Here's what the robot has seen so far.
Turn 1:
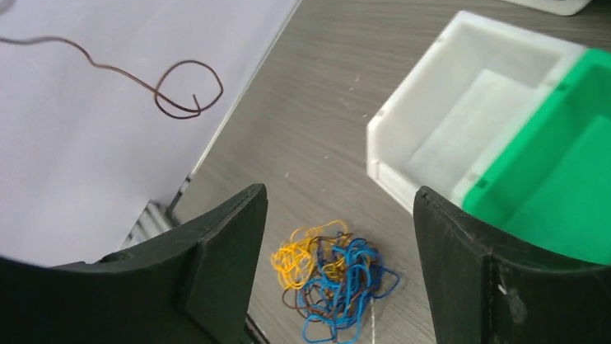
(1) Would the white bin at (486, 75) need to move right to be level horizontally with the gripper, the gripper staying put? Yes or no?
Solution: no
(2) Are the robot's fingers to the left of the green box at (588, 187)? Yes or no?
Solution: yes
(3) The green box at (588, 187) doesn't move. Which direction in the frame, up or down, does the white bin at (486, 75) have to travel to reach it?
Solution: down
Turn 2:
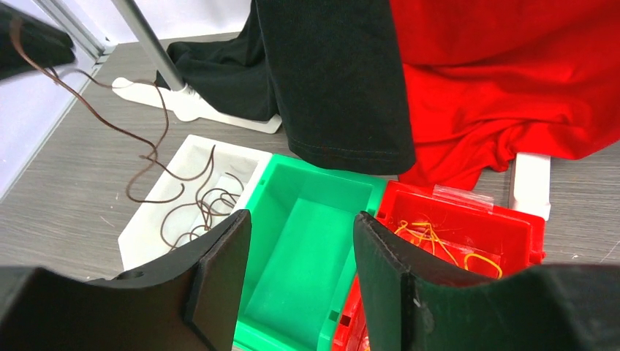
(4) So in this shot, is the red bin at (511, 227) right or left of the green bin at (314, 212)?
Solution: right
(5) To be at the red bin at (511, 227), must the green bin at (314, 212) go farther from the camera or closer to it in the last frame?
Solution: closer
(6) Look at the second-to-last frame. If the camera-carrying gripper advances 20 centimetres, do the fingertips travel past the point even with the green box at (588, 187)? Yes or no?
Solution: yes
